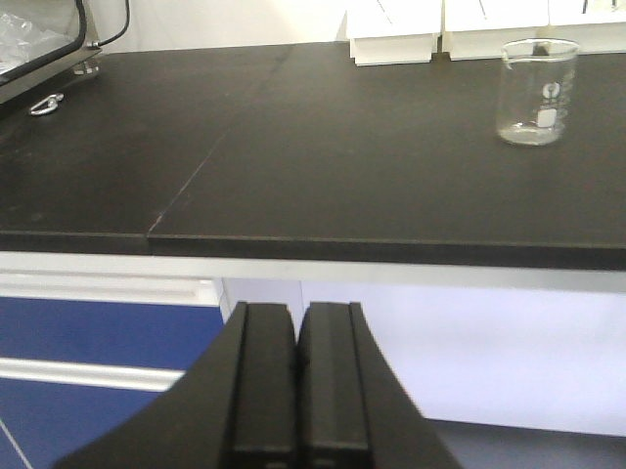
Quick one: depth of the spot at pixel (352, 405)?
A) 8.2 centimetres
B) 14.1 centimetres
A

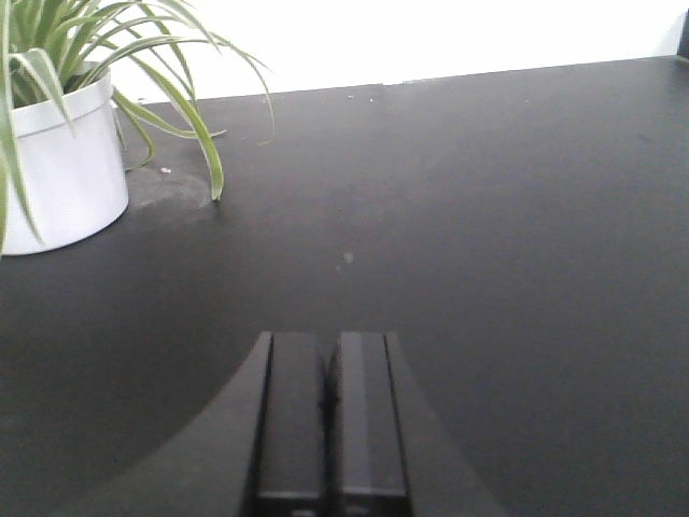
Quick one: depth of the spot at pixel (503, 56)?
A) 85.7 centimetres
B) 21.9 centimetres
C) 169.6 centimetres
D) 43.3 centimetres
A

